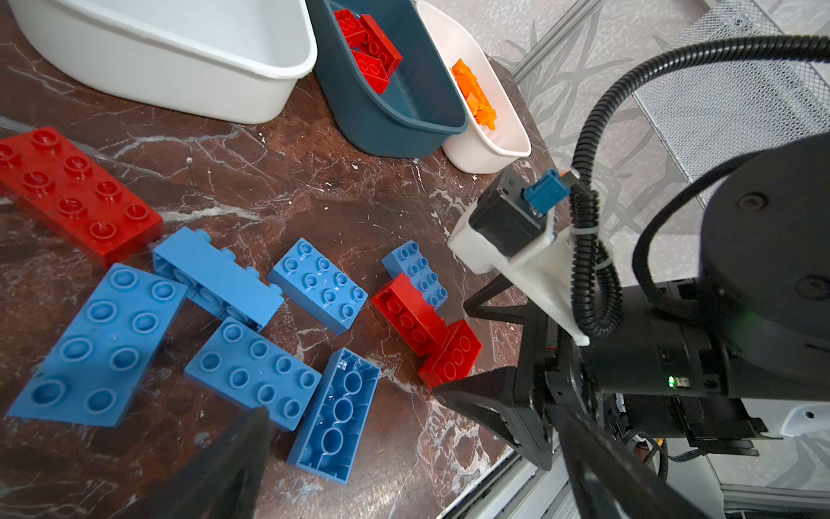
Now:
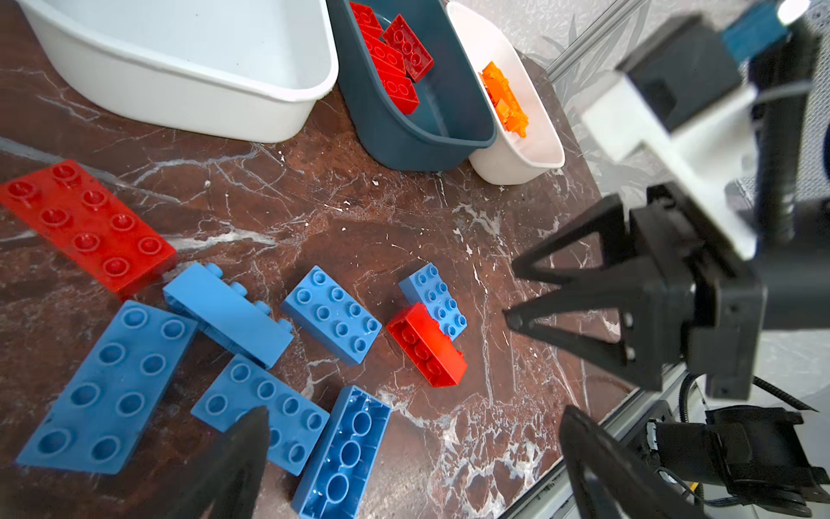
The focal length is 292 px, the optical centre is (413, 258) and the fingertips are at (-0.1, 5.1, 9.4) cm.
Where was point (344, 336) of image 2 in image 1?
[333, 303]
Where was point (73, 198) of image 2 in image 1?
[55, 163]
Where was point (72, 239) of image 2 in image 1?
[56, 202]
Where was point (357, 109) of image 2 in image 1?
[334, 96]
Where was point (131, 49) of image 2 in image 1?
[116, 17]
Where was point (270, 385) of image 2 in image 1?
[263, 345]
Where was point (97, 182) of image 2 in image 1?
[78, 150]
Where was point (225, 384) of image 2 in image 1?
[218, 343]
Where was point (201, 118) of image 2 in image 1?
[182, 94]
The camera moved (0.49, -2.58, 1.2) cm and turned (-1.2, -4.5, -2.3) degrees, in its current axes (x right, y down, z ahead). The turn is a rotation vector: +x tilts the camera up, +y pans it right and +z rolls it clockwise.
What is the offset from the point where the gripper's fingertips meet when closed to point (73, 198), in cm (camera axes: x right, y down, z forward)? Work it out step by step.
Match in image 1: (55, 163)
Lens distortion: small
Corrected for the turn = (55, 163) rotated by (1.2, 4.5, 2.3) degrees = (109, 152)
Parallax in y = 152 - 198 = -46 px
Pixels from centre = 152 - 258 = -106 px
Depth = (focal length × move down - pixels from centre × move ahead) / parallax = (292 × (-2.58) - (-106) × 1.2) / (-46) = (-753.36 - (-127.2)) / (-46) = -626.16 / (-46) = 13.6 cm
Right of the camera ≈ -15.9 cm
Down from the camera ≈ -2.6 cm
From the fingertips = (right, down, depth) - fingertips = (-15.9, -2.6, 13.6) - (-0.1, 5.1, 9.4) = (-15.8, -7.7, 4.2) cm
Is that point where the fingertips would close? no
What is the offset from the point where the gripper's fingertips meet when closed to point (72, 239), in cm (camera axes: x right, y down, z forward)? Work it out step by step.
Match in image 1: (56, 202)
Lens distortion: small
Corrected for the turn = (56, 202) rotated by (1.2, 4.5, 2.3) degrees = (109, 188)
Parallax in y = 188 - 239 = -51 px
Pixels from centre = 188 - 258 = -70 px
Depth = (focal length × move down - pixels from centre × move ahead) / parallax = (292 × (-2.58) - (-70) × 1.2) / (-51) = (-753.36 - (-84)) / (-51) = -669.36 / (-51) = 13.1 cm
Right of the camera = (x - centre x) × depth / focal length = (72 - 413) × 13.1 / 292 = -15.3 cm
Down from the camera = (y - centre y) × depth / focal length = (239 - 258) × 13.1 / 292 = -0.9 cm
From the fingertips = (right, down, depth) - fingertips = (-15.3, -0.9, 13.1) - (-0.1, 5.1, 9.4) = (-15.2, -6.0, 3.7) cm
Is that point where the fingertips would close? no
